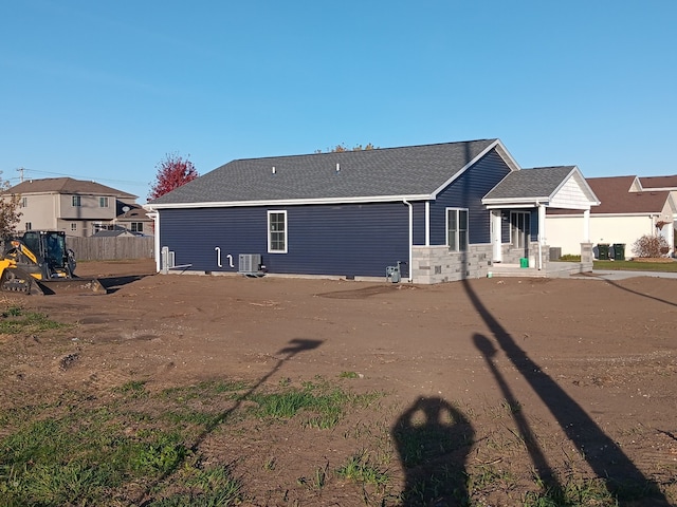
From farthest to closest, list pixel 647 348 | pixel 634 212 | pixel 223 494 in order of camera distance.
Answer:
pixel 634 212 > pixel 647 348 > pixel 223 494

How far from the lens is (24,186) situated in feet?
230

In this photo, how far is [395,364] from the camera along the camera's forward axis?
446 inches

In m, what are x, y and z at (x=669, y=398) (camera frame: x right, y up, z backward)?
(4.09, -1.80, -8.93)

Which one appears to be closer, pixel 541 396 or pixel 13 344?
pixel 541 396

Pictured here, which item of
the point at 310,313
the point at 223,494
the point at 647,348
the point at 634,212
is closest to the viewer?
the point at 223,494

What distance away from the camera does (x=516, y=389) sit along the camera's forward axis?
9.65m

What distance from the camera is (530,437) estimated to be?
24.4 ft

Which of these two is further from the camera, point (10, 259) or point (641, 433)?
point (10, 259)

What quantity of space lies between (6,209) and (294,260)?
69.3 feet

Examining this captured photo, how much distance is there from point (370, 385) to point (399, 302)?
34.0 feet

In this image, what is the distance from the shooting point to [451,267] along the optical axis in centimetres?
2700

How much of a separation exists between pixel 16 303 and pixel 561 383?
52.6 feet

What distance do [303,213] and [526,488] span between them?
76.1ft

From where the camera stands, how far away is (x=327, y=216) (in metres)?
28.1

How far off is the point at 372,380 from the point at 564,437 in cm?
334

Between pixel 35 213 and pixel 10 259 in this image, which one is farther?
pixel 35 213

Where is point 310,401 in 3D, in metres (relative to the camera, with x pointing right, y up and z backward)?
(-0.35, -1.84, -8.92)

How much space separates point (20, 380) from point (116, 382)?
56.5 inches

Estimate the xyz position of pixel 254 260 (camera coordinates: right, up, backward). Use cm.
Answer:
(-345, -28, -2962)

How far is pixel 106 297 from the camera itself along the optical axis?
22.4 meters

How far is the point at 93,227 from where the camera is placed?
69.2 m

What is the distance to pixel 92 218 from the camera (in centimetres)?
6875
